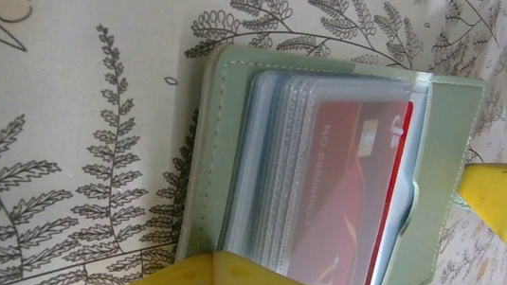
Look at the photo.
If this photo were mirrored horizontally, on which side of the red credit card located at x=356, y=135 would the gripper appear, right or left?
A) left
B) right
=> B
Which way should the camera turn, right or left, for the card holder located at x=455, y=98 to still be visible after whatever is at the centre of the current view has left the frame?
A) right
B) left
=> A
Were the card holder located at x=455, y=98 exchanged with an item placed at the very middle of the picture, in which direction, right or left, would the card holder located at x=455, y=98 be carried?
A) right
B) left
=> B
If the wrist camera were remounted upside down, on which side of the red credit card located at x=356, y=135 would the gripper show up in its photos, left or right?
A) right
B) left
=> A
